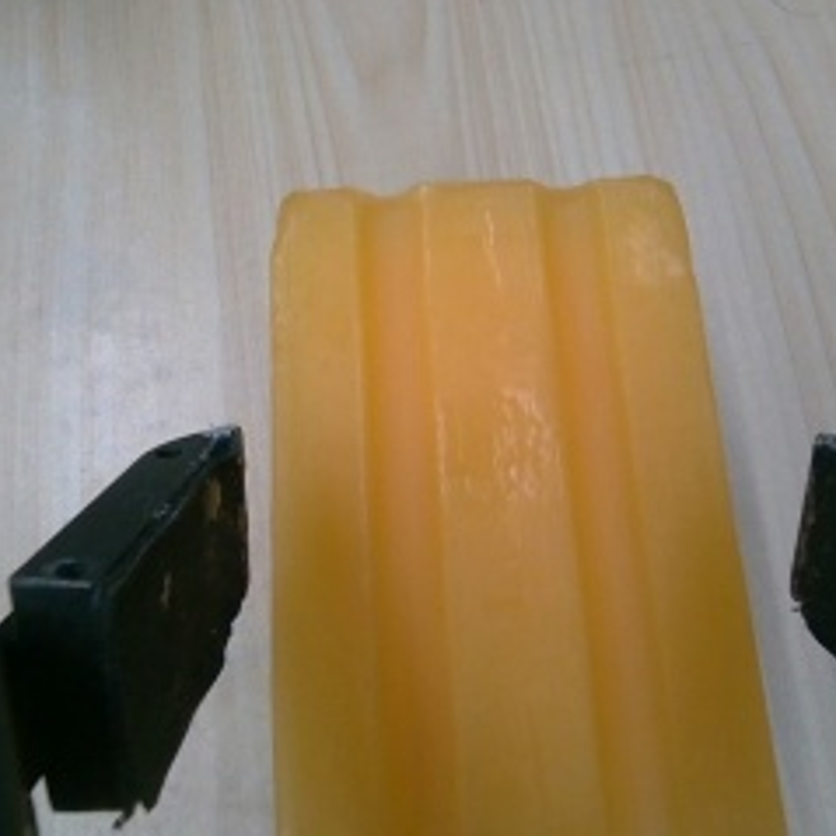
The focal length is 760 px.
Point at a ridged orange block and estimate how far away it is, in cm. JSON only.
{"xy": [515, 680], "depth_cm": 10.8}
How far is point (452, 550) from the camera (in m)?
0.113
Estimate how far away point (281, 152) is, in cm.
23.1
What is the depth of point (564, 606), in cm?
11.1
